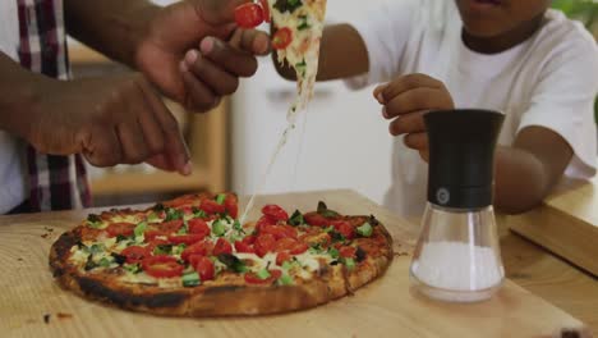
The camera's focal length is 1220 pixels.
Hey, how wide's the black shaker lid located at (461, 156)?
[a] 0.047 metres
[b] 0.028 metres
[a]
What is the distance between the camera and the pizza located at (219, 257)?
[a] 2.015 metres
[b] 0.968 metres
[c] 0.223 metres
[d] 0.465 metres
[b]
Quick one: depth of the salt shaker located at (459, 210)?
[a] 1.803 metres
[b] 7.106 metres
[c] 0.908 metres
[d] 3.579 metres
[c]
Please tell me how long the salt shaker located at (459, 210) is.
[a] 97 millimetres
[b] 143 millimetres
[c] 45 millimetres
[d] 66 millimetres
[b]
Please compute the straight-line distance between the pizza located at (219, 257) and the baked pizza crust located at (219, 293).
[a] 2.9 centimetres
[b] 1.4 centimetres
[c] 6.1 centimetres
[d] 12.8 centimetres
[c]
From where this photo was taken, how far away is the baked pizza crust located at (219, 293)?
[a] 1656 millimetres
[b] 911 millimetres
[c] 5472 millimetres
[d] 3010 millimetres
[b]
